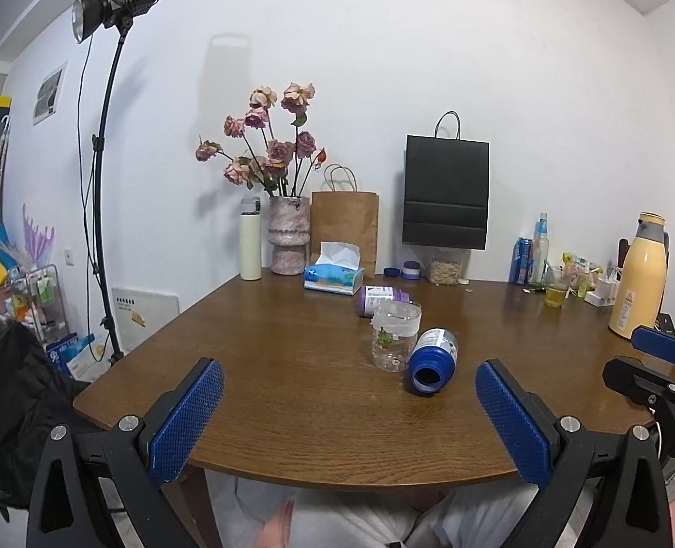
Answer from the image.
**Question:** How far is the brown table at (x=274, y=353) away from the white flask at (x=250, y=239)?
**Answer:** 44.6 cm

**Question:** Please report the distance between the lens and pixel (x=407, y=338).
**Answer:** 39.2 cm

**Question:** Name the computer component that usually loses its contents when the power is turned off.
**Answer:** RAM

**Question:** I'd like to know how much farther pixel (x=232, y=213) is than the brown table at (x=274, y=353) from where the camera is.
**Answer:** 53.9 cm

**Question:** Looking at this photo, what's the depth of the white flask at (x=250, y=239)?
**Answer:** 81.2 cm

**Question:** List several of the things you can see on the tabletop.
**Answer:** There is a vase of flowers, a tissue pack, a white flask, paper bags, a clear jar, some plastic bottles and a yellow thermos.

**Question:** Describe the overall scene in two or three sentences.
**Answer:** A brown wooden table stands in front of a plain white wall, with containers, bags and a vase of dusty pink flowers on it. A black light stand rises on the left side of the room. Black gripper parts with blue pads reach in from the lower edges of the view.

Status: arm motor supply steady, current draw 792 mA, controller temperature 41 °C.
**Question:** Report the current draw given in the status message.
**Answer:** 792 mA

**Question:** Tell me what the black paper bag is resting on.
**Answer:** The black paper bag is on top of a clear container holding something light brown.

